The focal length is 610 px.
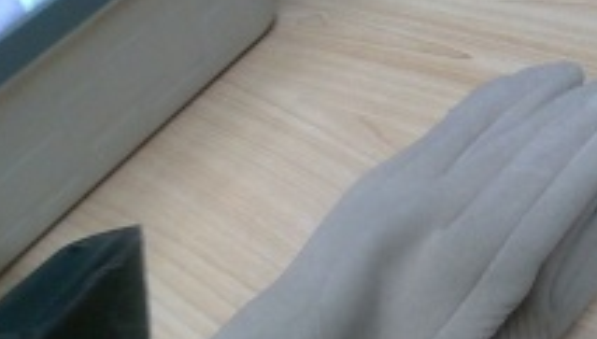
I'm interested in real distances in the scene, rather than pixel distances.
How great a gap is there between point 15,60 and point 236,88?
4.55 inches

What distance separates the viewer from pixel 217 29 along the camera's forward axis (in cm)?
33.5

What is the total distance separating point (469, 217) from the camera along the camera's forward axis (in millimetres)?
189

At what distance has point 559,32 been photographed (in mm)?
295

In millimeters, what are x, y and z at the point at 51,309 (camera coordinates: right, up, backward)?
(-28, -16, -70)

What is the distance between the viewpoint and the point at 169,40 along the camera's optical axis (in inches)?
12.34

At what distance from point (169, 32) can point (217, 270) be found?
4.99 inches

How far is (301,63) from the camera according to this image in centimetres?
33.9

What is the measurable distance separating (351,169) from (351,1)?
0.137 meters

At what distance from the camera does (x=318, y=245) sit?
208 mm

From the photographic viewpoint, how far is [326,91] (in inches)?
12.43

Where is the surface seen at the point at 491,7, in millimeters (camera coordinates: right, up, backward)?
(102, 85, -325)

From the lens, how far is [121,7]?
286mm

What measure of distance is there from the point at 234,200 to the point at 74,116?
83 mm

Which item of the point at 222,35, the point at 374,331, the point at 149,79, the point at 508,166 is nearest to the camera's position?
the point at 374,331

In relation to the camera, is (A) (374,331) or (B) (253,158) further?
(B) (253,158)

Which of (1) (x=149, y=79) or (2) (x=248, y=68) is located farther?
(2) (x=248, y=68)

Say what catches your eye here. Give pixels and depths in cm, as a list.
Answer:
- beige glove (396, 331): 17.8 cm
